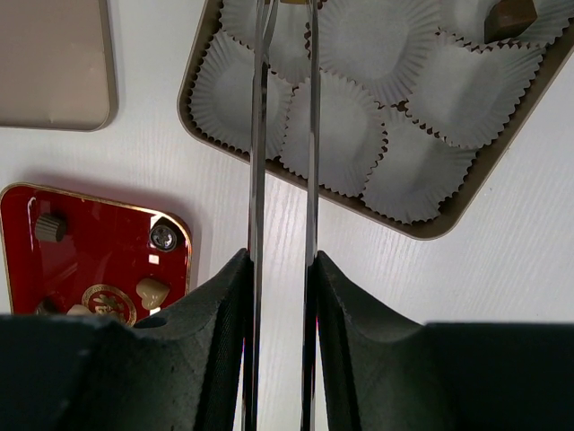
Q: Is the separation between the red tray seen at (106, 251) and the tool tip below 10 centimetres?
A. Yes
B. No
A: B.
